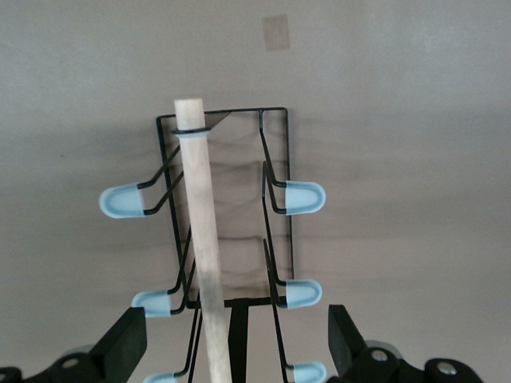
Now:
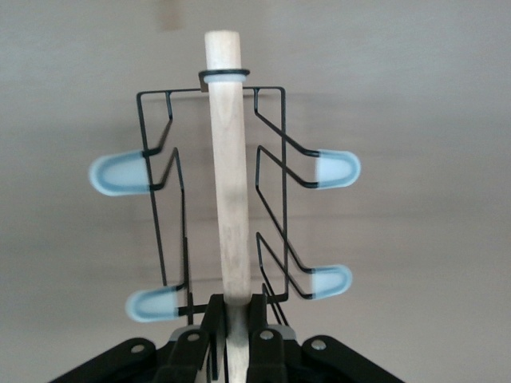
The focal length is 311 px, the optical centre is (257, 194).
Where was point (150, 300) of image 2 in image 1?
moved
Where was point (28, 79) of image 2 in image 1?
[122, 104]
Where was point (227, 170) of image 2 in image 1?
moved
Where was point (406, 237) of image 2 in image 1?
out of view
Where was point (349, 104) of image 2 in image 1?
[469, 123]
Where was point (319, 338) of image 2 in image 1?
on the gripper
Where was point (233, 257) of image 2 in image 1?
moved
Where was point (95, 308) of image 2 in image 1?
[177, 346]
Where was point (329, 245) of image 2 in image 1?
[435, 273]
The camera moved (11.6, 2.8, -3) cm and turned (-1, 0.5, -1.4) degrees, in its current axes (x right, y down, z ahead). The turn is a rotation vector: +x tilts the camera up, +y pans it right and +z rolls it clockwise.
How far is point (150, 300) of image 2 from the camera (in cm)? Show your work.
In image 1: it moved, so can't triangulate
Depth by eye ~ 15.9 cm
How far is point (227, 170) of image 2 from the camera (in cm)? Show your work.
In image 1: it moved, so can't triangulate
Depth by eye ~ 12.8 cm
